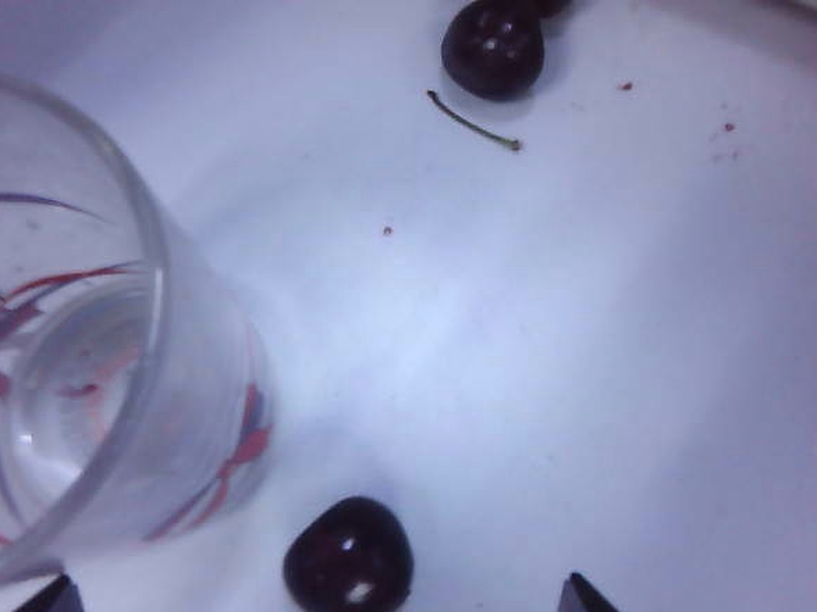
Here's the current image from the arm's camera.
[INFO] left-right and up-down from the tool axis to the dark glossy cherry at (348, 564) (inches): right by 0.1, down by 1.4
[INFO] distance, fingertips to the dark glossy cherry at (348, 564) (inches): 1.9
